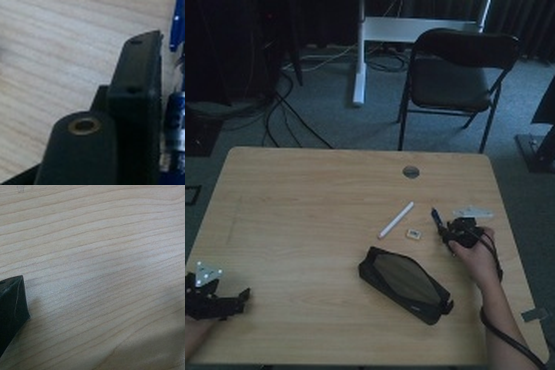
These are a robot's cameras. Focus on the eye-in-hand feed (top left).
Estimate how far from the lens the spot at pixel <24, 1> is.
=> Depth: 13.5 centimetres.
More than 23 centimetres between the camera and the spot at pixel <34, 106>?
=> no
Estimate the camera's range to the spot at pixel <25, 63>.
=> Roughly 12.4 centimetres.
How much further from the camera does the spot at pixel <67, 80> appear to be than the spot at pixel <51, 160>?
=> I'd say 5.5 centimetres.
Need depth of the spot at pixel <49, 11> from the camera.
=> Roughly 13.1 centimetres from the viewpoint.
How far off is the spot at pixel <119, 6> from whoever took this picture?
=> The camera is 12.7 centimetres from the spot at pixel <119, 6>.
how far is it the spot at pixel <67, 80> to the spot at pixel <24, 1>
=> They're about 3.5 centimetres apart.
